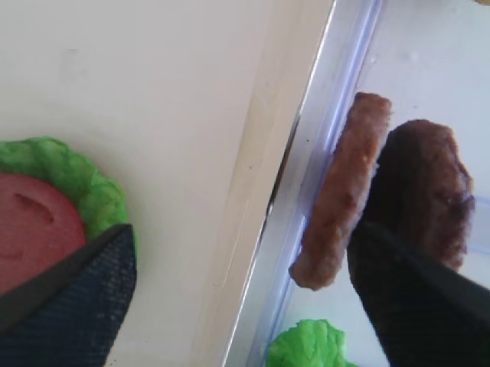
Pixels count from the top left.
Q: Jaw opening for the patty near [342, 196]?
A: Roughly 0.6 in
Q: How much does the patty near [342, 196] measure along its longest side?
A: Roughly 3.2 in
